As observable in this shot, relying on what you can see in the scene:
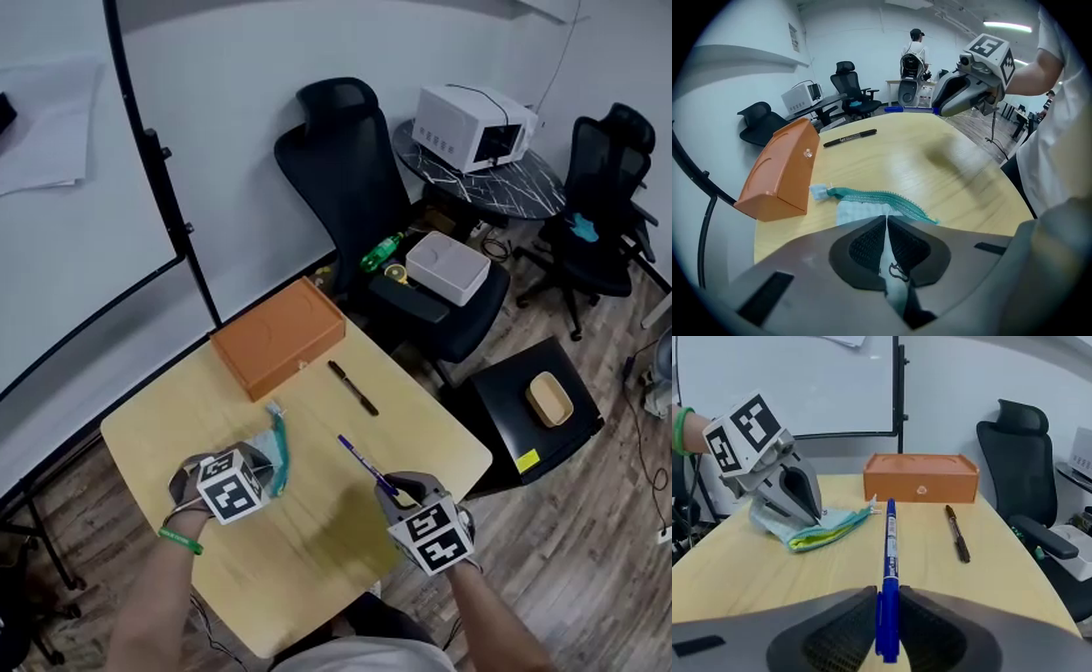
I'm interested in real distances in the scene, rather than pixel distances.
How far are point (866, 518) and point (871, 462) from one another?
0.496 feet

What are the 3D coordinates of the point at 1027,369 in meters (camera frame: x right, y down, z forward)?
(0.776, -0.730, 0.630)

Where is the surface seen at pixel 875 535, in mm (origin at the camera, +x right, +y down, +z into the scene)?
(-11, 51, 287)

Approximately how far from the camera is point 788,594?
0.190 metres

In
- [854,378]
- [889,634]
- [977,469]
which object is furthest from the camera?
[854,378]

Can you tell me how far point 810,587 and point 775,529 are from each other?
11.5 cm

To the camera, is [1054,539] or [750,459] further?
[1054,539]

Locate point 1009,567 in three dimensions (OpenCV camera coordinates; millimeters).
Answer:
(175, 89, 202)

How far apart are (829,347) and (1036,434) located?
3.479 ft

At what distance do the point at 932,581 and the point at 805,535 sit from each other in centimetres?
18.5

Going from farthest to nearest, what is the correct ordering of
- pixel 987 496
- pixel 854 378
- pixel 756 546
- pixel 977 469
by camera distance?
pixel 987 496
pixel 854 378
pixel 977 469
pixel 756 546

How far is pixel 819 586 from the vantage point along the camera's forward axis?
0.202 meters

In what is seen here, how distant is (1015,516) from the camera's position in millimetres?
496

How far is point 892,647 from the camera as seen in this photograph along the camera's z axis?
0.094 meters

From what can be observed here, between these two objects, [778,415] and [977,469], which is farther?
[977,469]

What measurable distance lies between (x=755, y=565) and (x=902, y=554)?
0.221 meters

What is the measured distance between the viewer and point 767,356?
49.3cm

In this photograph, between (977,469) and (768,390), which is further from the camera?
(768,390)

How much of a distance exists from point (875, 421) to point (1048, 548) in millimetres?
685

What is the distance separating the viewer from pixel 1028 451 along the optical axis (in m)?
0.726

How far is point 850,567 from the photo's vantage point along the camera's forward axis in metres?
0.227

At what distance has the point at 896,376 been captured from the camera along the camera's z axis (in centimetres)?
53.2

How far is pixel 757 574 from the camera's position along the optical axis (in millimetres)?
213
